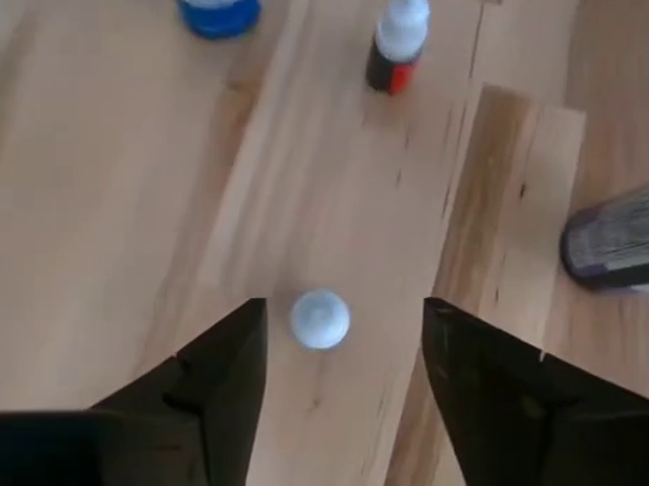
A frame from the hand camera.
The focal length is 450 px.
Do you know how far the fingertips are from the small bottle located at (402,28), in millimeters? Answer in JSON.
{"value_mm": 100}
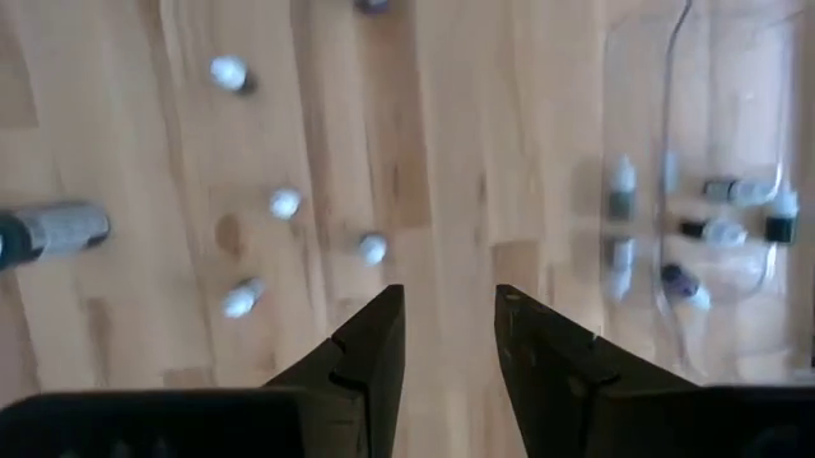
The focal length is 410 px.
Do you know how far the fingertips are from the white cap located at (227,68), in millimeters? Answer in JSON.
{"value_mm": 229}
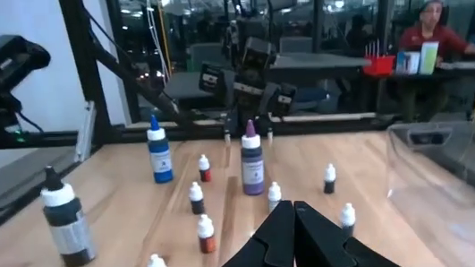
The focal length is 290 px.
Do you know how far the fingertips are from the white-capped bottle located at (274,189), in millimeters? Answer in JSON.
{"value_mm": 301}
